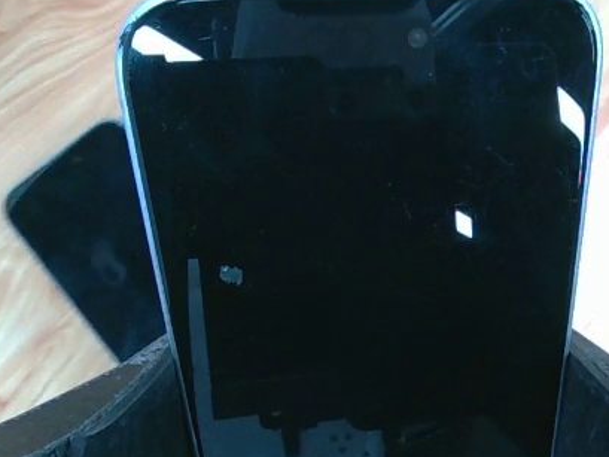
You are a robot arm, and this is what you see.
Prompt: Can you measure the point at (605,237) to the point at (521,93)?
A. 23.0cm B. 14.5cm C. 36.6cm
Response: A

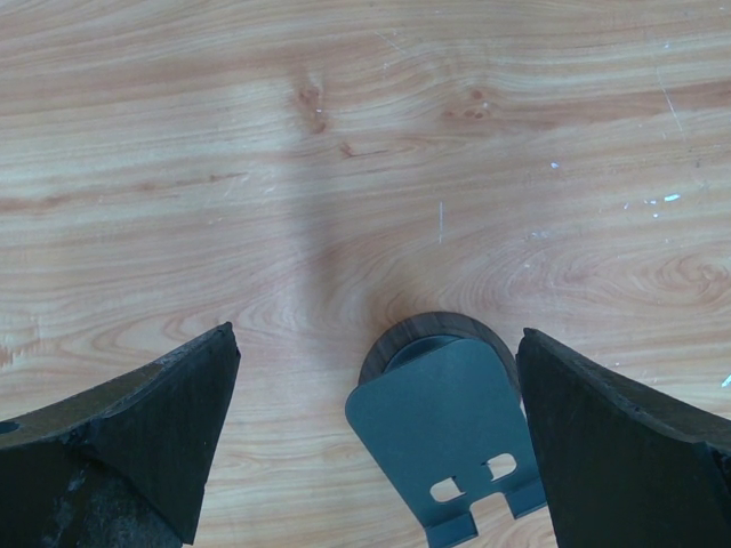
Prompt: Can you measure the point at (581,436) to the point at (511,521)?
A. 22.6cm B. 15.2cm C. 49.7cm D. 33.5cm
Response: A

